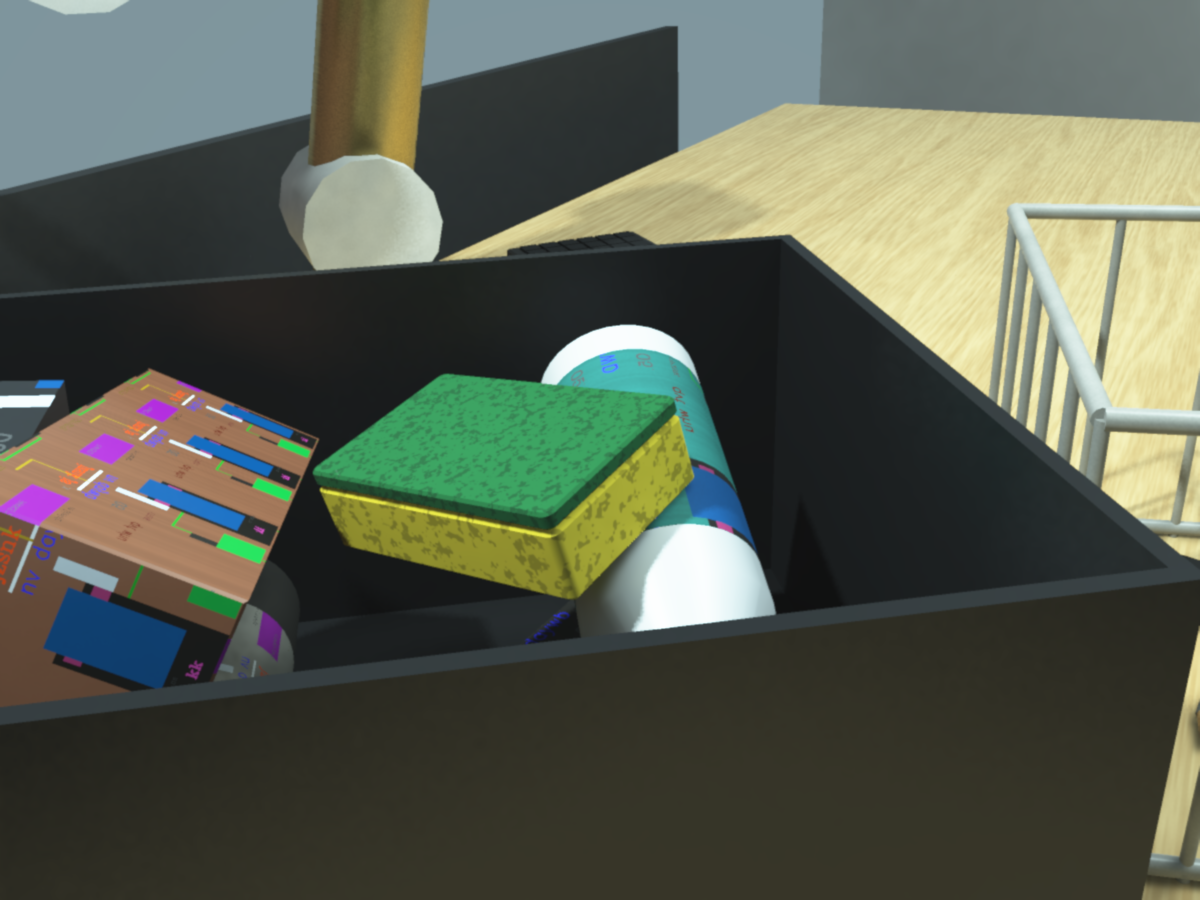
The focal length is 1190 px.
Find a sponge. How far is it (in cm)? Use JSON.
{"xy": [509, 479], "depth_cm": 36.0}
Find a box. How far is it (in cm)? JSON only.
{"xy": [136, 539], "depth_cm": 28.6}
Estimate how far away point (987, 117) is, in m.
1.730
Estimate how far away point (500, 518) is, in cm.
35.0
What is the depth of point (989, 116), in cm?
173.6
